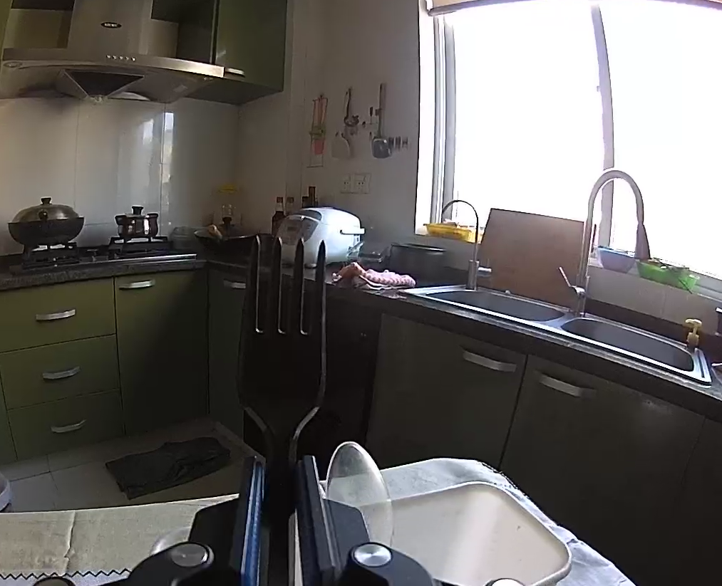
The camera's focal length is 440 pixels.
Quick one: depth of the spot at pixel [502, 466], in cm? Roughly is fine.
89 centimetres.

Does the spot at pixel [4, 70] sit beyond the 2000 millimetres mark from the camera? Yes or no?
No.

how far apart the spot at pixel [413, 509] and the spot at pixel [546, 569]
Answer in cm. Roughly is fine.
6 centimetres.

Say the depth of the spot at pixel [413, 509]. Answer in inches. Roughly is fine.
6 inches.

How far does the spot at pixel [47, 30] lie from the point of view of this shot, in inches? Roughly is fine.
54 inches.

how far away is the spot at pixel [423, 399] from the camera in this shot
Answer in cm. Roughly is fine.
103 centimetres.

